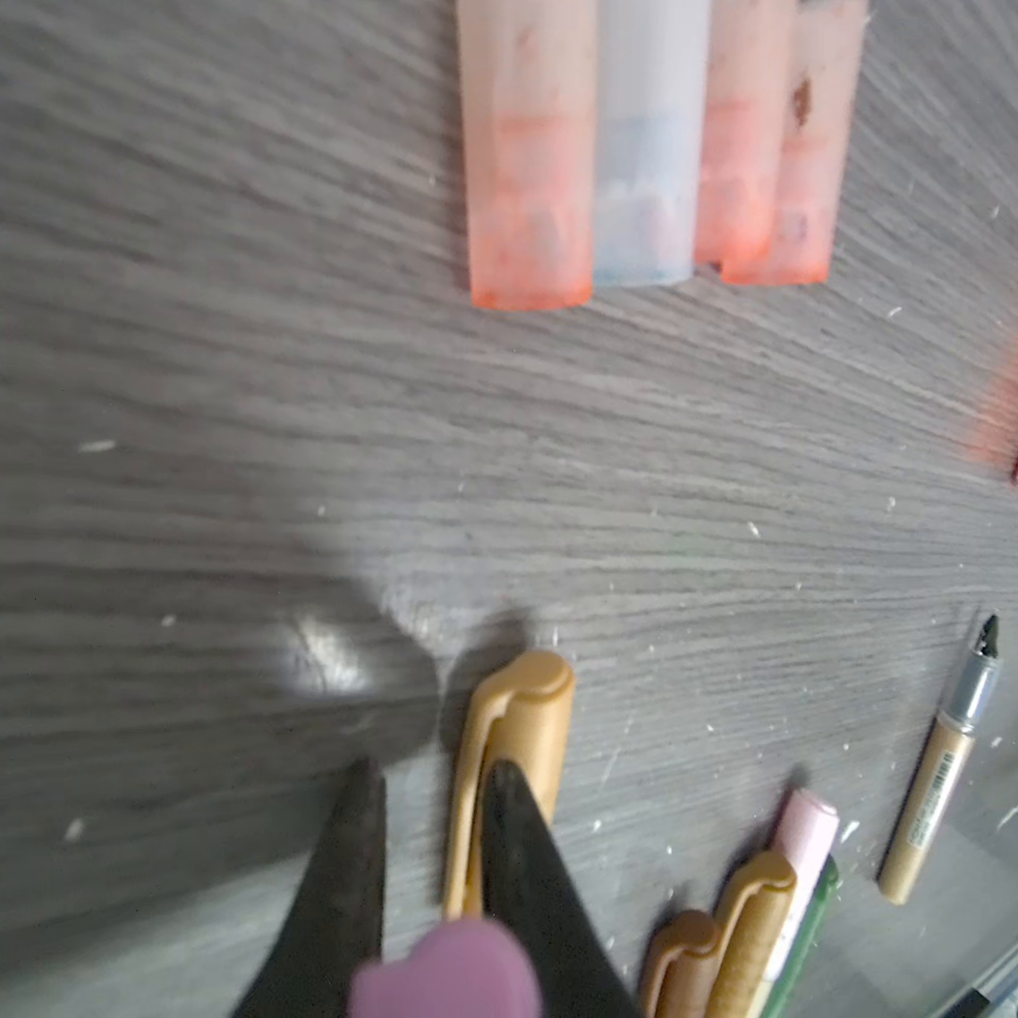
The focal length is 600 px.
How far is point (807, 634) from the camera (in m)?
0.16
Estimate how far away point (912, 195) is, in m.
0.13
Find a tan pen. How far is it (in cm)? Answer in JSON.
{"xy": [971, 691], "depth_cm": 21.9}
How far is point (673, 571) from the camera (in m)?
0.12
